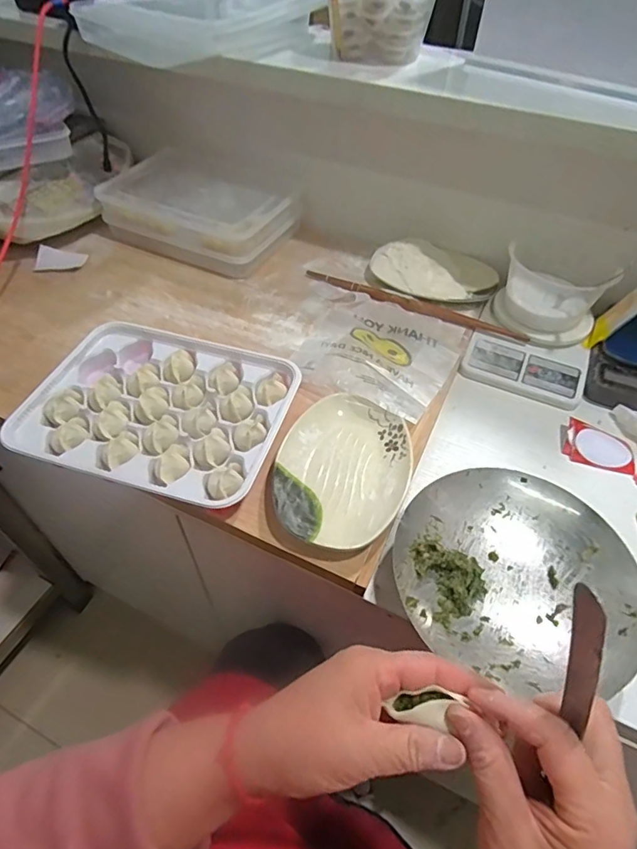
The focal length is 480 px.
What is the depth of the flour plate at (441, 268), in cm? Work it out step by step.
Edge pixels: (373, 253), (493, 294)
Physical size: about 19.7 cm
Size in pixels = sqrt((493 - 373)^2 + (294 - 253)^2) = 127 px
Depth = focal length * physical size / size in pixels = 480 * 19.7 / 127 = 74.5 cm
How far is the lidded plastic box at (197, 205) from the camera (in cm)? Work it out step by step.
Edge pixels: (100, 184), (280, 243)
Physical size: about 33.1 cm
Size in pixels = sqrt((280 - 100)^2 + (243 - 184)^2) = 189 px
Depth = focal length * physical size / size in pixels = 480 * 33.1 / 189 = 84.1 cm
